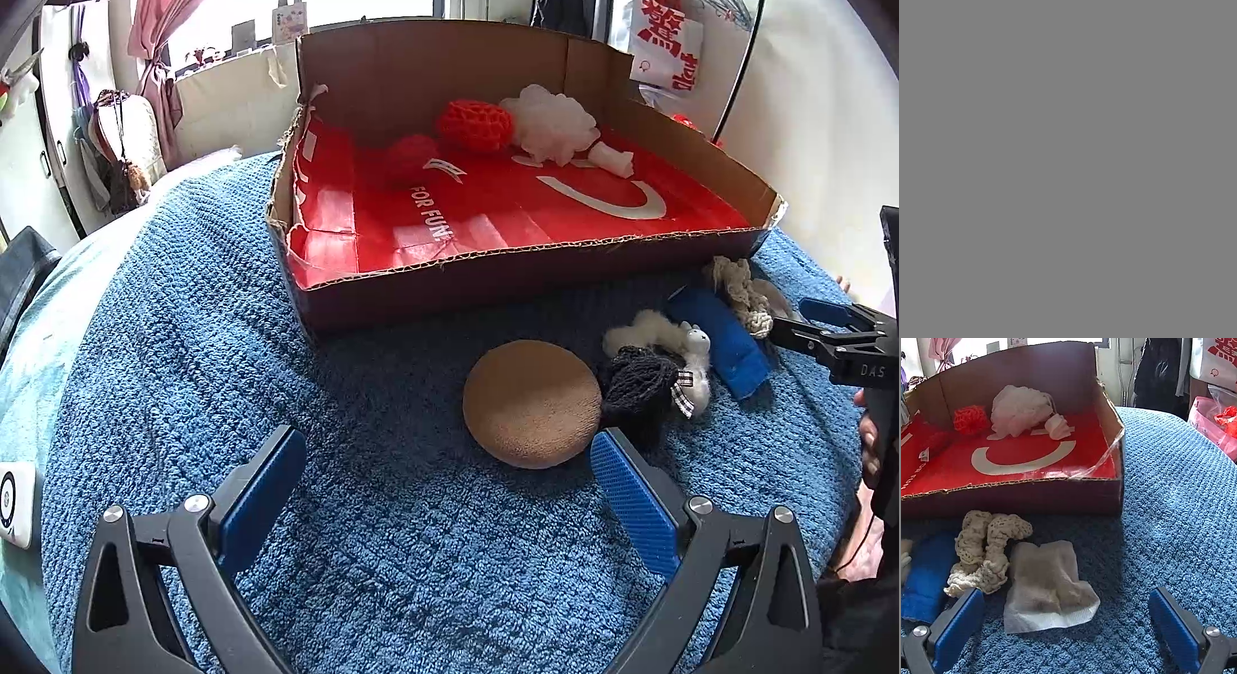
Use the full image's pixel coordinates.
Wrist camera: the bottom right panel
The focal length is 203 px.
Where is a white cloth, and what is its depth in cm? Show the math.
Position in the image: (1049, 587)
Opposite edges: (1010, 588), (1090, 584)
Apparent span = √((1090 − 1010)² + (588 − 584)²) = 80 px
Actual span ≈ 4.6 cm
Distance = focal length × actual span / apparent span = 203 × 4.6 / 80 = 11.7 cm
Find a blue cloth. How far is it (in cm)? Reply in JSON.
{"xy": [928, 577], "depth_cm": 11.4}
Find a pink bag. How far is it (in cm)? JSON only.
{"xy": [1219, 429], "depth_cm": 47.9}
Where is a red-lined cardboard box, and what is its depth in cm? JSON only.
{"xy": [986, 501], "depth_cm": 13.4}
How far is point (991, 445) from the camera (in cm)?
25.2
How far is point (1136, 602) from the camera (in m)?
0.108
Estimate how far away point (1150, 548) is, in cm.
13.2
